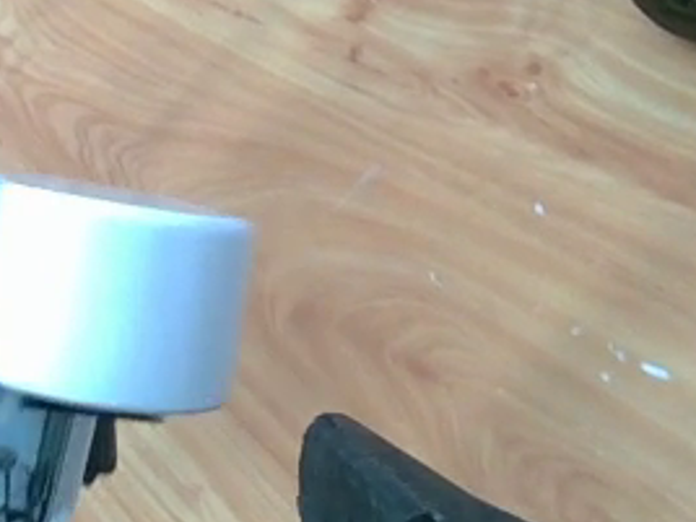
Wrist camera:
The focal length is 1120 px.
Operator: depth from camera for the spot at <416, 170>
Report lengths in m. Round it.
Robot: About 0.42 meters.
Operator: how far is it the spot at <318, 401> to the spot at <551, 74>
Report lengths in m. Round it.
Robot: Somewhere around 0.14 meters.
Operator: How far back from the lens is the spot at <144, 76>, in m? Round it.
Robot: Close to 0.53 meters.
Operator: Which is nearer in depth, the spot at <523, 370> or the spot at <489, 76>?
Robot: The spot at <523, 370>, it seems.
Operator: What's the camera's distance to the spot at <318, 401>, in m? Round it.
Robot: Roughly 0.39 meters from the viewpoint.
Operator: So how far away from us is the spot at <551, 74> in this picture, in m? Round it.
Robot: Looks like 0.42 meters.
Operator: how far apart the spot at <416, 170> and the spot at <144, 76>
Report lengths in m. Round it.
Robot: Approximately 0.17 meters.
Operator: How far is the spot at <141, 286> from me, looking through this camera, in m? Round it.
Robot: 0.13 meters.
